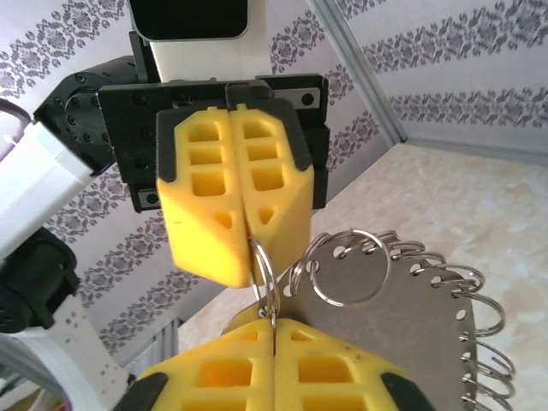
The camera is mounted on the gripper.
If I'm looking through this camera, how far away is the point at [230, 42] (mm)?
Maybe 145 millimetres.
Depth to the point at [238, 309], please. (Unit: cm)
Around 71.2 centimetres.
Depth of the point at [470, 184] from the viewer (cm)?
56.9 centimetres or so.
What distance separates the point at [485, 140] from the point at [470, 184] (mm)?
I'd say 127 millimetres.
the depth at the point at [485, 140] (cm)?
I'd estimate 63.3 centimetres.
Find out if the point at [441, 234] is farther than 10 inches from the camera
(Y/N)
Y.
